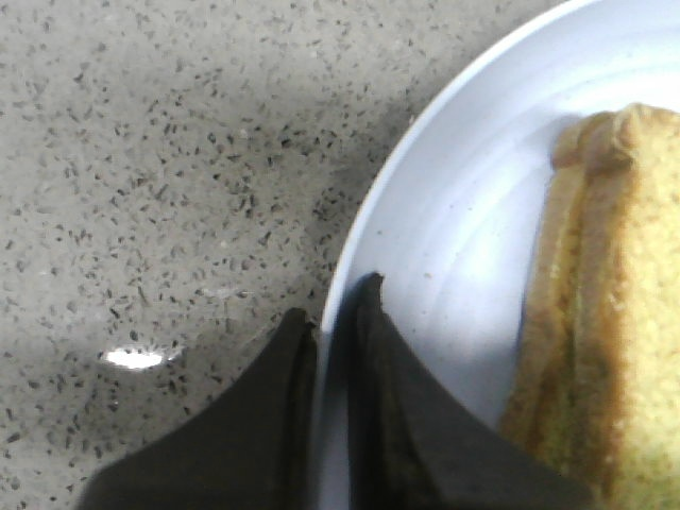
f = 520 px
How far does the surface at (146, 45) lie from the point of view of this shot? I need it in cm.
approximately 14.3 centimetres

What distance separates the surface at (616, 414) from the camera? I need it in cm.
approximately 12.0 centimetres

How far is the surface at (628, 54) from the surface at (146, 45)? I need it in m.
approximately 0.134 metres

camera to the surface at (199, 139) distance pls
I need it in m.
approximately 0.142 metres

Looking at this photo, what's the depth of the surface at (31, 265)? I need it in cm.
approximately 13.6 centimetres

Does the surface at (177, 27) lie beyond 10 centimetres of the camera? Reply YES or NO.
YES

